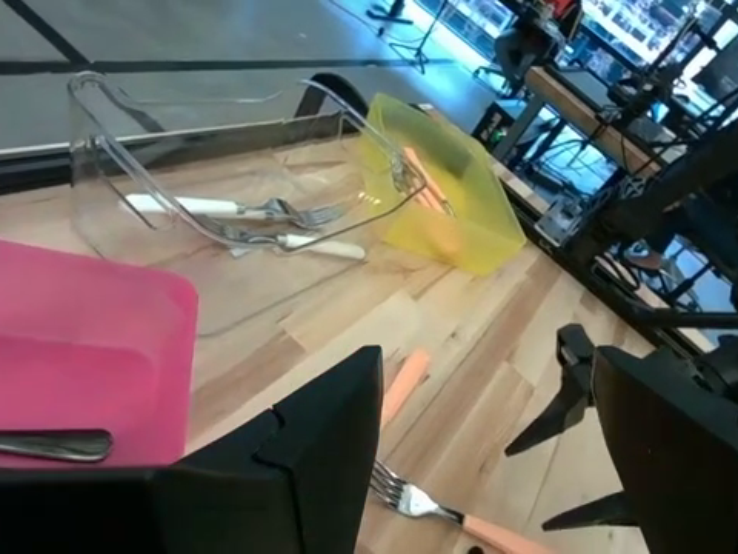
In this wrist-cam shot, is the silver fork at 405,499 right of the fingers? Reply YES or NO. NO
What's the along-axis gap between the gripper tips and the silver fork at 405,499? approximately 7.2 in
